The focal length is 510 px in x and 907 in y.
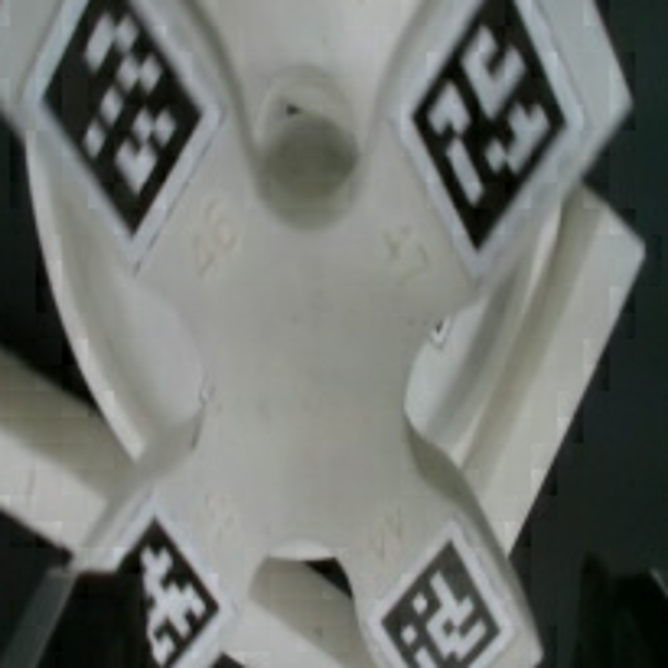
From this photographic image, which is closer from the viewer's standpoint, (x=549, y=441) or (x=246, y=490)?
(x=246, y=490)

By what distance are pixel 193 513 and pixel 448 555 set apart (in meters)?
0.06

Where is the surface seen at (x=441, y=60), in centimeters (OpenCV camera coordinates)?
(1.8, -2.6, 8.8)

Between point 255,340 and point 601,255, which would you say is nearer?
point 255,340

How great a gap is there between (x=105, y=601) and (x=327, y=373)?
46 millimetres

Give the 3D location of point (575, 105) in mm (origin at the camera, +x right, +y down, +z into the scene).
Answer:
(42, -23, 92)

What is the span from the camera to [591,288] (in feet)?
0.67

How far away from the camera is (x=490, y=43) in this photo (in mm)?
88

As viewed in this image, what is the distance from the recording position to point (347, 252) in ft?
0.32

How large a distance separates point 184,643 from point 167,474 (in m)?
0.03

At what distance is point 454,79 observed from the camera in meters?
0.09

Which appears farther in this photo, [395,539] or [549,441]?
[549,441]

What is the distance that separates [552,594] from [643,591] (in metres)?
0.21

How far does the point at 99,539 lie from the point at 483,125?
0.09 meters

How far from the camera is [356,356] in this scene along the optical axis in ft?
0.33

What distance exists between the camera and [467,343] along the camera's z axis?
23.1 cm

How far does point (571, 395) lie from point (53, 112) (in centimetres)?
19.6

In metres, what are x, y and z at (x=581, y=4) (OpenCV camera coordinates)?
(0.042, -0.031, 0.088)

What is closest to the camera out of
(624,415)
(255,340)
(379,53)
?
(255,340)

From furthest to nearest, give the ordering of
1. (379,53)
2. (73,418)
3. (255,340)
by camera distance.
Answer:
(73,418) → (379,53) → (255,340)

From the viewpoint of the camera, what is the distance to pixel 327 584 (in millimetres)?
264

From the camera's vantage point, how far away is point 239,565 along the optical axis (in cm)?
11.3

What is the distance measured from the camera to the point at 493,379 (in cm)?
22.6
